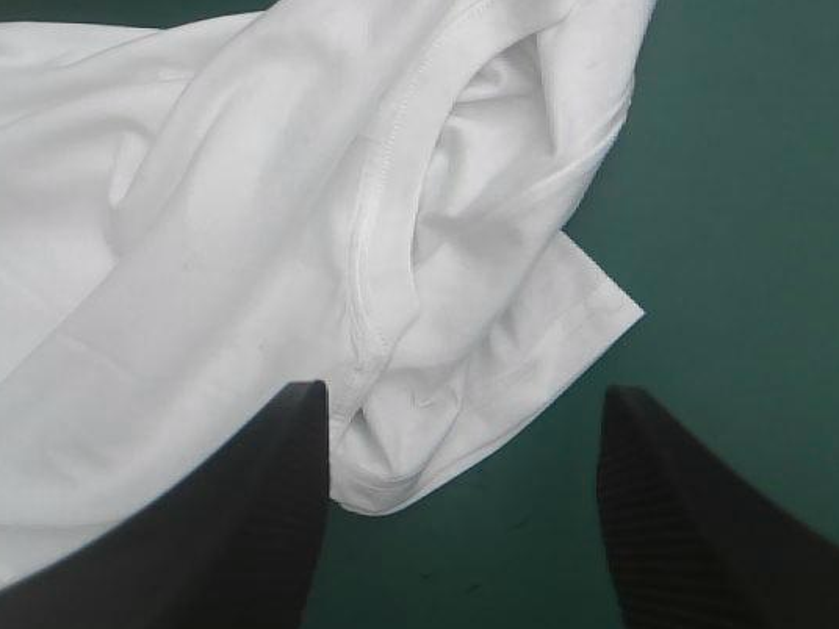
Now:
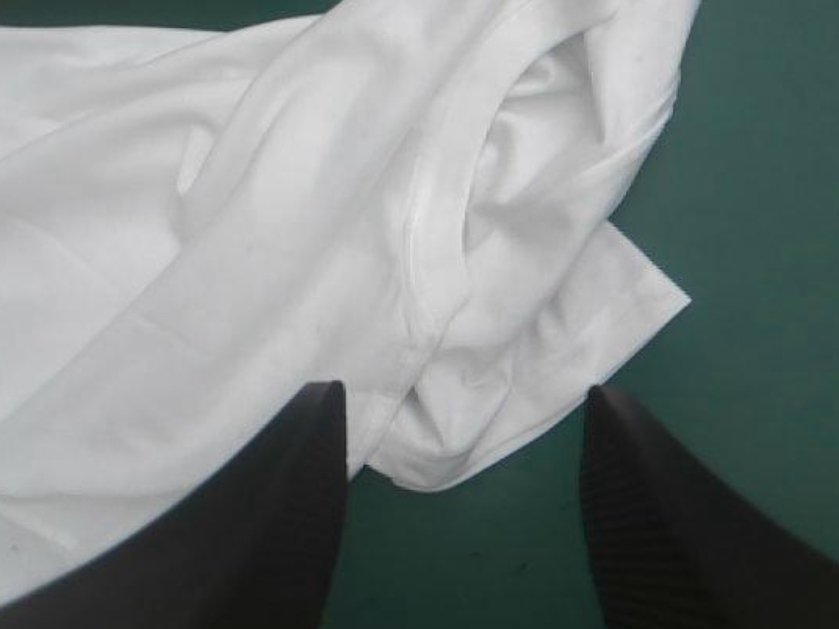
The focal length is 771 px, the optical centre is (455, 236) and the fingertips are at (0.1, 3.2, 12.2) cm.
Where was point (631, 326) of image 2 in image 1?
[584, 340]
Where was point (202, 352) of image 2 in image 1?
[139, 374]
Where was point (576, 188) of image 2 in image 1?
[528, 201]
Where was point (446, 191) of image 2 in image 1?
[395, 203]
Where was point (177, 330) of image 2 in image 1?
[112, 351]
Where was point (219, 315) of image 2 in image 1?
[157, 334]
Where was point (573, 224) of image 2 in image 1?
[525, 238]
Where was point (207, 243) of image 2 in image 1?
[143, 257]
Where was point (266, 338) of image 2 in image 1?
[207, 359]
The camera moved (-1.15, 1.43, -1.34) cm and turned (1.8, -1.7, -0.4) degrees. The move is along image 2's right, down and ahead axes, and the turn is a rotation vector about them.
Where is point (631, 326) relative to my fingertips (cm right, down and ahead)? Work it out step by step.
In image 1: (584, 340)
Lens distortion: small
With the camera's turn undone = (584, 340) rotated by (-1.8, 1.7, 0.4) degrees = (607, 366)
Parallax in y = 366 − 326 = 40 px
Pixels from centre = 366 − 236 = 130 px
Depth = (focal length × move down − pixels from centre × move ahead) ÷ parallax = (771 × 1.43 − 130 × (-1.34)) ÷ 40 = (1102.53 − (-174.2)) ÷ 40 = 1276.73 ÷ 40 = 31.9 cm
Right of the camera = (x − centre x) × depth ÷ focal length = (631 − 455) × 31.9 ÷ 771 = 7.3 cm
Down from the camera = (y − centre y) × depth ÷ focal length = (326 − 236) × 31.9 ÷ 771 = 3.7 cm
Offset = (right, down, depth) − fingertips = (7.3, 3.7, 31.9) − (0.1, 3.2, 12.2) = (7.2, 0.5, 19.7) cm
Between the fingers? no
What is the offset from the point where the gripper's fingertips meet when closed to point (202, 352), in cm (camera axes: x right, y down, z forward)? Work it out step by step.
In image 1: (139, 374)
Lens distortion: small
With the camera's turn undone = (139, 374) rotated by (-1.8, 1.7, 0.4) degrees = (163, 395)
Parallax in y = 395 − 352 = 43 px
Pixels from centre = 395 − 236 = 159 px
Depth = (focal length × move down − pixels from centre × move ahead) ÷ parallax = (771 × 1.43 − 159 × (-1.34)) ÷ 43 = (1102.53 − (-213.06)) ÷ 43 = 1315.59 ÷ 43 = 30.6 cm
Right of the camera = (x − centre x) × depth ÷ focal length = (202 − 455) × 30.6 ÷ 771 = -10.0 cm
Down from the camera = (y − centre y) × depth ÷ focal length = (352 − 236) × 30.6 ÷ 771 = 4.6 cm
Offset = (right, down, depth) − fingertips = (-10.0, 4.6, 30.6) − (0.1, 3.2, 12.2) = (-10.1, 1.4, 18.4) cm
Between the fingers? no
